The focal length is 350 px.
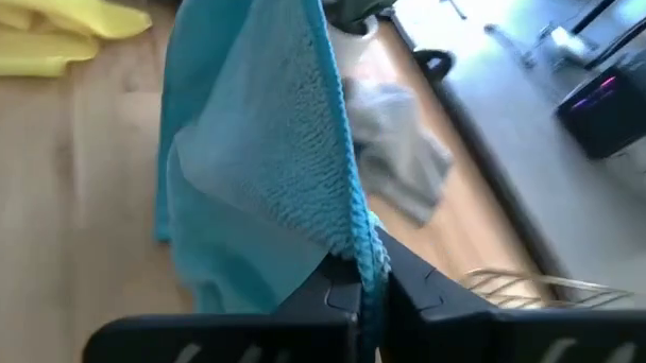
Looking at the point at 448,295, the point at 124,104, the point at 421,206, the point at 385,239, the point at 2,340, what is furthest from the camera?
the point at 421,206

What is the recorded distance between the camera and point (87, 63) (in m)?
0.389

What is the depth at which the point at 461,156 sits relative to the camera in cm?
53.6

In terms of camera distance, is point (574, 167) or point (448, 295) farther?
point (574, 167)

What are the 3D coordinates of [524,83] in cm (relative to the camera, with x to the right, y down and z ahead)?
(169.8, -82.9, 285.1)

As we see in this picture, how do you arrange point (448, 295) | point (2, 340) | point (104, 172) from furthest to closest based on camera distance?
point (104, 172) → point (2, 340) → point (448, 295)

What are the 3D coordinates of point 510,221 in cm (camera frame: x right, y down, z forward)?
(27.4, 5.8, 49.4)

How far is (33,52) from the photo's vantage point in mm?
355

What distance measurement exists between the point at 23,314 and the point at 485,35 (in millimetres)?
3600

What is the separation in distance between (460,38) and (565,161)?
51.13 inches

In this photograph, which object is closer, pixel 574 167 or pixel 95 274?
pixel 95 274

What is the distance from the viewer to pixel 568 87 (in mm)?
2886

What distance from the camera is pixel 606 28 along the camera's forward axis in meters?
2.826

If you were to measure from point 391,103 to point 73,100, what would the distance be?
35.8 centimetres

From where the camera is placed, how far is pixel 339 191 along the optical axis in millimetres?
94

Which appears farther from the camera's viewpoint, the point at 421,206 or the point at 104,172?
the point at 421,206

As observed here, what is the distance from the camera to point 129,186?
1.089ft

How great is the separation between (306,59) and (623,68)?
3267 mm

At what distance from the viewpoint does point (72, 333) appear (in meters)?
0.257

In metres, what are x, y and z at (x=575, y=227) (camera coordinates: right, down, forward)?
(1.557, 0.285, 2.072)

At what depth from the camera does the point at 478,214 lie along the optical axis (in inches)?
18.89

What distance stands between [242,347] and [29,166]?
375 mm

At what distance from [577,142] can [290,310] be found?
3287mm
